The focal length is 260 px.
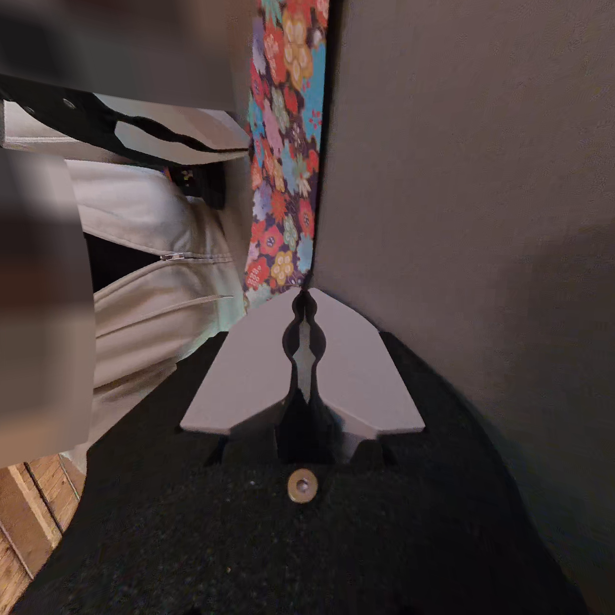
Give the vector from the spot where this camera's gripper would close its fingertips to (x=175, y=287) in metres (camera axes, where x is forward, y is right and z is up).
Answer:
(0.215, -0.183, 0.019)

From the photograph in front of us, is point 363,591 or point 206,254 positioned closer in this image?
point 363,591

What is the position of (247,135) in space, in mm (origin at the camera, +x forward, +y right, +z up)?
(162, -38, 108)

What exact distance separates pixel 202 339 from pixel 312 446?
11.47 inches

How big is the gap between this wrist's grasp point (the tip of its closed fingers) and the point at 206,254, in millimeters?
305

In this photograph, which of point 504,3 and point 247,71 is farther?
point 247,71

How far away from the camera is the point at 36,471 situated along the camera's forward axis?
9.704 ft

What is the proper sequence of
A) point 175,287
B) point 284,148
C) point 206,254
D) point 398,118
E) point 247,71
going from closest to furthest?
point 398,118
point 284,148
point 247,71
point 175,287
point 206,254

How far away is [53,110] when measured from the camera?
163mm

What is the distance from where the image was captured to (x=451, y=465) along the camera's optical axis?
0.057 m

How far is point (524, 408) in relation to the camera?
0.198 ft

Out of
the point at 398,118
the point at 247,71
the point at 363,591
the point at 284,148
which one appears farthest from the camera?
the point at 247,71

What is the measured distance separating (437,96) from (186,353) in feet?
1.406

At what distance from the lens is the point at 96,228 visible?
32.9cm

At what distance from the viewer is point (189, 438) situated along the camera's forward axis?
0.062 m

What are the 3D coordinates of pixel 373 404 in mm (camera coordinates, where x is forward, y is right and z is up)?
(71, 18, -26)

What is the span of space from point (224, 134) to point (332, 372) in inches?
6.25

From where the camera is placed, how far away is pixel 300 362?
22.2 cm

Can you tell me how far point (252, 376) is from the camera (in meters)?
0.078

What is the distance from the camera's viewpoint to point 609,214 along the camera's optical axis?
1.54 inches

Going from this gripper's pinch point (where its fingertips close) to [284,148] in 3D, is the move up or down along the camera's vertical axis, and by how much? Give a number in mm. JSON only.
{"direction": "up", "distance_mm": 69}

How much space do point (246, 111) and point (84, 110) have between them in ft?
0.322

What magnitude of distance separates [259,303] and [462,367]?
0.130 meters

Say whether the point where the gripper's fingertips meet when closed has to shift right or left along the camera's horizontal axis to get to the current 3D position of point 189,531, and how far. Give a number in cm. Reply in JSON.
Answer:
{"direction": "left", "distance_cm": 1.9}

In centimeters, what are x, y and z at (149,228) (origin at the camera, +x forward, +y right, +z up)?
(34.3, -21.1, 10.5)

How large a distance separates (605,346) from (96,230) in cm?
44.0
